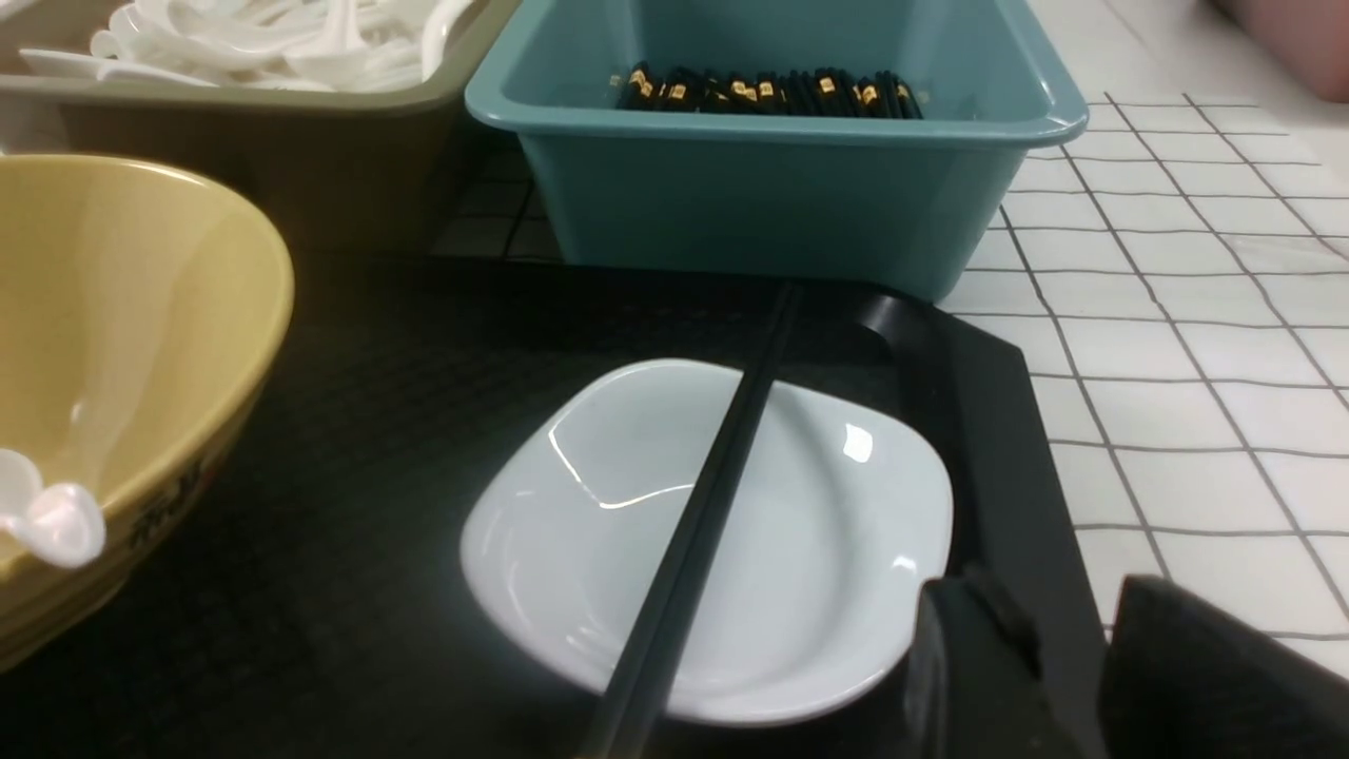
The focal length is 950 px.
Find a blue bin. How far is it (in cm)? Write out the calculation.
Location: (780, 200)
Edge pixels: (525, 151), (1027, 151)
Span in pixels = 1027 − 525 = 502 px
Actual span ≈ 18.6 cm
Depth = focal length × actual span ÷ span in pixels = 950 × 18.6 ÷ 502 = 35.2 cm
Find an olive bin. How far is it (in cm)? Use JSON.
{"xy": [265, 149], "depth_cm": 37.8}
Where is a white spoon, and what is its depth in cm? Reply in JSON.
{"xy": [53, 520], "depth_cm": 19.8}
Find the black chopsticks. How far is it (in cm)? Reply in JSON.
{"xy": [706, 517], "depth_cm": 28.1}
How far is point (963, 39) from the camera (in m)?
0.512
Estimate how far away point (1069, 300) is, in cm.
42.9
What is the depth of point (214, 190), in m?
0.310
